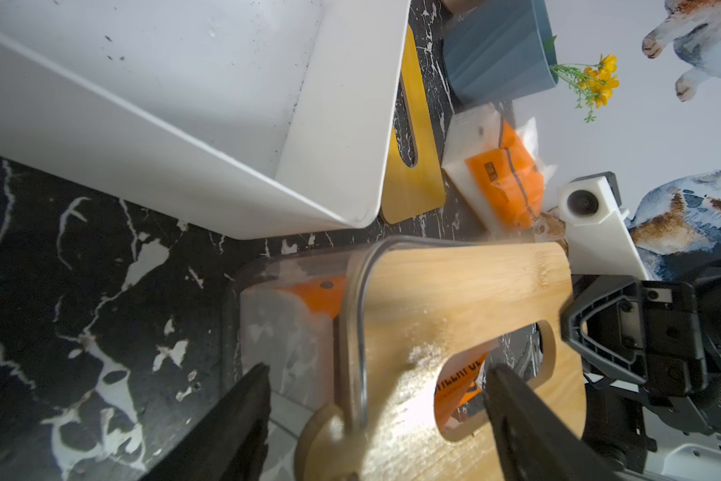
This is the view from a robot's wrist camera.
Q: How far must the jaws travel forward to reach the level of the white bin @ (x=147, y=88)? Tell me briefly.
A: Looking down the gripper's axis, the fingertips are behind the white bin @ (x=147, y=88) by 9 cm.
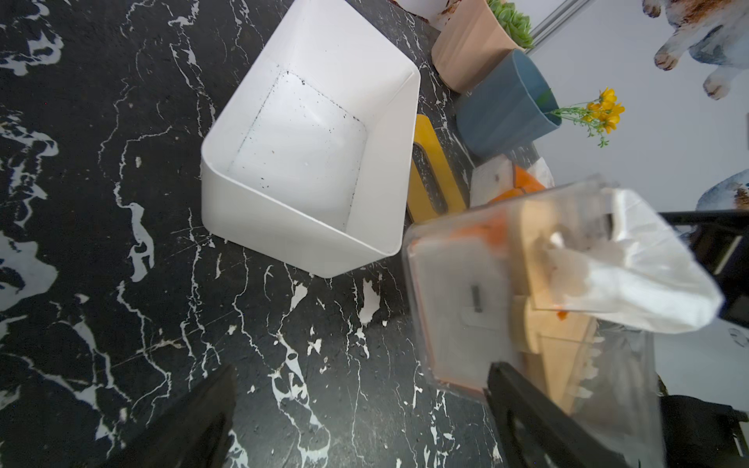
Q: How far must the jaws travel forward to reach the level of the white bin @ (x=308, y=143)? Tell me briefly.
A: Looking down the gripper's axis, the fingertips are behind the white bin @ (x=308, y=143) by 23 cm.
